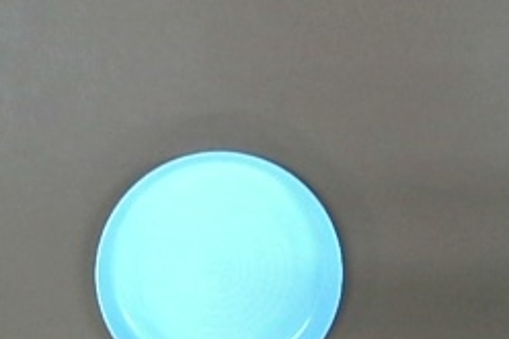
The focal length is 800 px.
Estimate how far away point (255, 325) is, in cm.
61.4
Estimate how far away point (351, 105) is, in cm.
61.5
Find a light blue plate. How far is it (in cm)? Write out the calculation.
Pixel: (218, 276)
Opposite edges: (97, 274), (341, 274)
Size in pixels = 341 - 97 = 244 px
Real size ≈ 18.4 cm
Depth = focal length · real size / size in pixels = 800 · 18.4 / 244 = 60.3 cm
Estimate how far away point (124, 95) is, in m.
0.608
